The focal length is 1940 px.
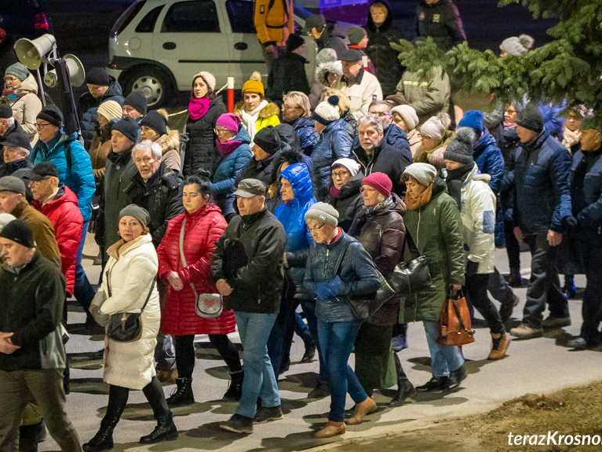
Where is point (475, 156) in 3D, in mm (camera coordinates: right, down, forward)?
(1969, -789, 21983)

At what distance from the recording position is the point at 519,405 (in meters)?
15.9

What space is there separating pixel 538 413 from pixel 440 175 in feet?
17.0

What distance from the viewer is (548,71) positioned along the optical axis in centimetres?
1438

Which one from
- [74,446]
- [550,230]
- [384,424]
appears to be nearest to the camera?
[74,446]

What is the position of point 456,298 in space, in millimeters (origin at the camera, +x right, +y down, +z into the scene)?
(1365, 634, 17088)

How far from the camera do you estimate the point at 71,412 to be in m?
16.0

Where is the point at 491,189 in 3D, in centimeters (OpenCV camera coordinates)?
(198, -37, 2020)

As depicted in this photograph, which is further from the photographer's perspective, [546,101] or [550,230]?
[550,230]

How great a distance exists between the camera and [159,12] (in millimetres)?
34140

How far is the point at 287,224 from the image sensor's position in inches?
647

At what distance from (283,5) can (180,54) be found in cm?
343

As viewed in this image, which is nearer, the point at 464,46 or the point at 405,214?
the point at 464,46

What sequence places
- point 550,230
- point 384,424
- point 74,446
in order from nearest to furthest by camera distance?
point 74,446 → point 384,424 → point 550,230

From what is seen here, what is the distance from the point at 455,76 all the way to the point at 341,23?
64.8ft

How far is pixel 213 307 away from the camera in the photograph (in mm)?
16074

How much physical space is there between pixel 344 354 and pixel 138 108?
7482 millimetres

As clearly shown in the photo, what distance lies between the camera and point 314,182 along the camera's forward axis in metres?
20.9

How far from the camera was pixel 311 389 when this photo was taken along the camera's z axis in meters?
17.4

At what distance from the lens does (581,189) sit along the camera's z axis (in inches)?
804

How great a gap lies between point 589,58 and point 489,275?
4964 mm

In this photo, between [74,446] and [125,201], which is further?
[125,201]

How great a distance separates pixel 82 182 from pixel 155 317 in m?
5.12
